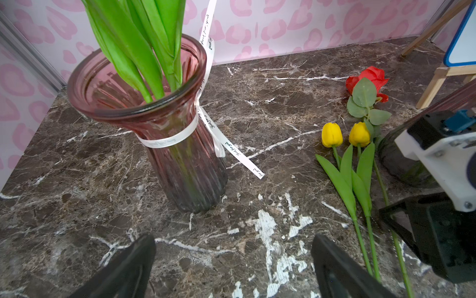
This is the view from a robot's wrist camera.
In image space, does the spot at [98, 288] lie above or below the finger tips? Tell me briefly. In the picture, the spot at [98, 288] is below the finger tips.
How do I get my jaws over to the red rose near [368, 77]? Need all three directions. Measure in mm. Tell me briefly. Should be 293 mm right, 54 mm up and 321 mm forward.
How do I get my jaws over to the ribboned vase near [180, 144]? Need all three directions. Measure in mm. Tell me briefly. Should be 49 mm left, 21 mm up and 79 mm forward.
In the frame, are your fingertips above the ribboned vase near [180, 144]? No.
